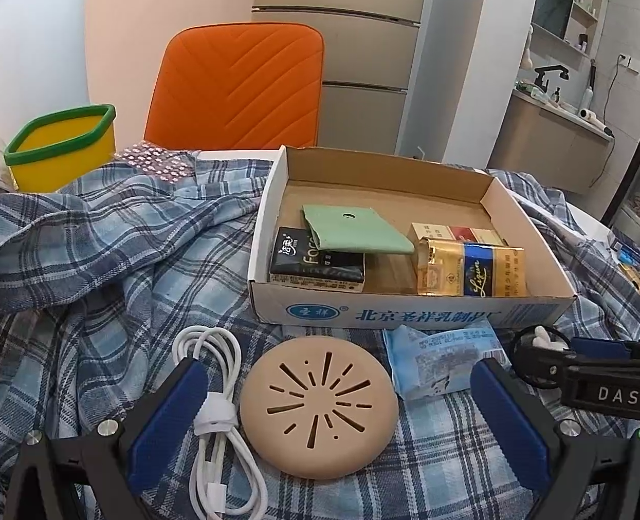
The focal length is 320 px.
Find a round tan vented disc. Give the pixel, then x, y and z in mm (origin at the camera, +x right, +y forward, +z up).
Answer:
(318, 413), at (-1, 144, -76)

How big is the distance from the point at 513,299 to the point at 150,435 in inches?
8.24

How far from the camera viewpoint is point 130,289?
7.19 inches

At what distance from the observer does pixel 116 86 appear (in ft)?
3.849

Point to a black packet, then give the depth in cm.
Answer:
(317, 264), 21.2 cm

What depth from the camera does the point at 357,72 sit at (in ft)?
2.883

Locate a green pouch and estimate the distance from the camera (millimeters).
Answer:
[356,229], 235 millimeters

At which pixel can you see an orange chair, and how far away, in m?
[238, 87], 0.515 m

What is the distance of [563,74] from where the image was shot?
42.24 inches

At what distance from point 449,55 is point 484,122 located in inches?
12.72

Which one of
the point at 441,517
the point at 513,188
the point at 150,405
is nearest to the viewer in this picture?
the point at 150,405

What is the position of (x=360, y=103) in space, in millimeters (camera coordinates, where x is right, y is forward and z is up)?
(128, 953, 523)

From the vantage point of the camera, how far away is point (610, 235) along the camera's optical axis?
13.93 inches

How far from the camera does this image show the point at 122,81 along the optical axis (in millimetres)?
1166

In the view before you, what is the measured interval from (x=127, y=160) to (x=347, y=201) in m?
0.243

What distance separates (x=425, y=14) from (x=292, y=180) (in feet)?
4.801

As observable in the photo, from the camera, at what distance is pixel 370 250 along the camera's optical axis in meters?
0.213

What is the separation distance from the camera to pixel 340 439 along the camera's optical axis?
134 mm

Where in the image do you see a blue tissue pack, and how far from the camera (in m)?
(438, 359), 0.156 m

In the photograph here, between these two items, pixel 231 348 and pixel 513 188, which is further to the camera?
pixel 513 188

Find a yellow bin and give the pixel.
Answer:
[63,148]

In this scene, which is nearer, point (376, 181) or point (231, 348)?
point (231, 348)

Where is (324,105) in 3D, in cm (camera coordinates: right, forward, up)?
(0.9, 94.8, 50.6)
